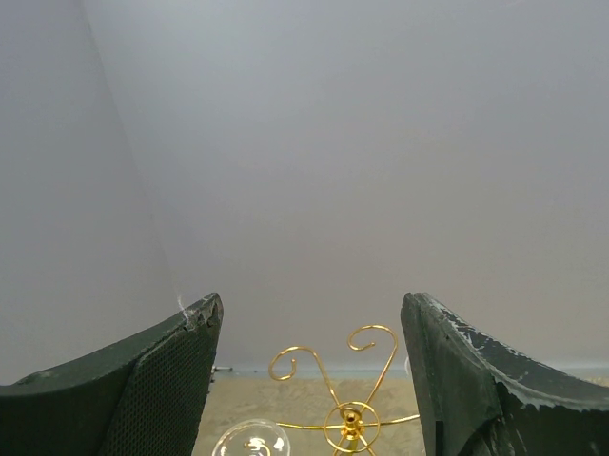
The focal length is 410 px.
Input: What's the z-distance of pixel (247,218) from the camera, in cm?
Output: 71.0 centimeters
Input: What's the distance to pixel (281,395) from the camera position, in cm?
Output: 83.3 centimeters
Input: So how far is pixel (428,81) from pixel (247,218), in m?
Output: 0.362 meters
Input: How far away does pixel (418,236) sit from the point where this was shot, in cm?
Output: 67.9 centimeters
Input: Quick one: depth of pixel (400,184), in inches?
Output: 25.1 inches
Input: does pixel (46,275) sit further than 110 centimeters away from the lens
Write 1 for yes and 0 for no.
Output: 0
